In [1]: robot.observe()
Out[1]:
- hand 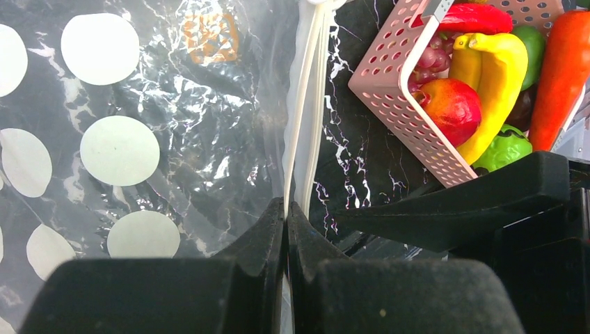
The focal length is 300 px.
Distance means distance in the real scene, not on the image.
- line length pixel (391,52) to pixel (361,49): 46 mm.
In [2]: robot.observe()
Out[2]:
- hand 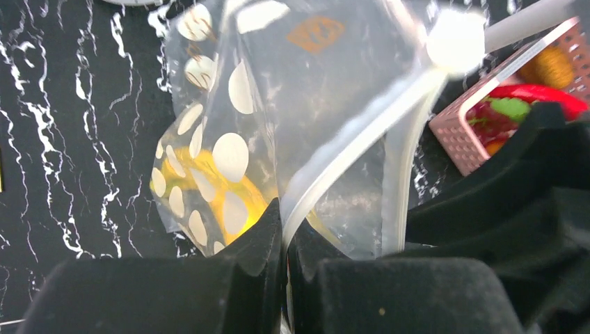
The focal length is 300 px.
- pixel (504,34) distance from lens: 286 mm.
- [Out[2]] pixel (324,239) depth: 94 mm.
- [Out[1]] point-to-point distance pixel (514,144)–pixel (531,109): 62 mm.
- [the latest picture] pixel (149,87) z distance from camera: 383 mm.
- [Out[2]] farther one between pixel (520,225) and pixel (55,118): Pixel (55,118).
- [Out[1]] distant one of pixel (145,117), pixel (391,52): Pixel (391,52).
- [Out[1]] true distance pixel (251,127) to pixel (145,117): 87 mm.
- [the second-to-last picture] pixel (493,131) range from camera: 329 mm.
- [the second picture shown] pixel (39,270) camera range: 382 mm.
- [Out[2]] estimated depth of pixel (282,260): 93 mm.
